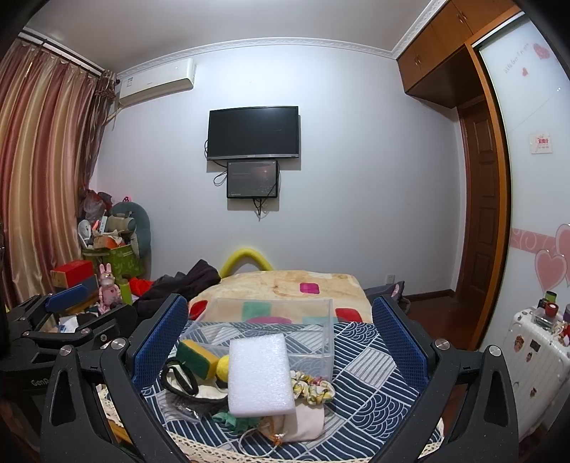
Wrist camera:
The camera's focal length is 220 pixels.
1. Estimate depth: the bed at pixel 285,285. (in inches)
37.4 in
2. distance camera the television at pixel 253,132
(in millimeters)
1559 mm
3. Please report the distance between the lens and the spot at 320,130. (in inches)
63.4 in
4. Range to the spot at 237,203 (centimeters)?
171.5 cm
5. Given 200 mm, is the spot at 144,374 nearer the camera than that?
yes
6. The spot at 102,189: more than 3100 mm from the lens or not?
no
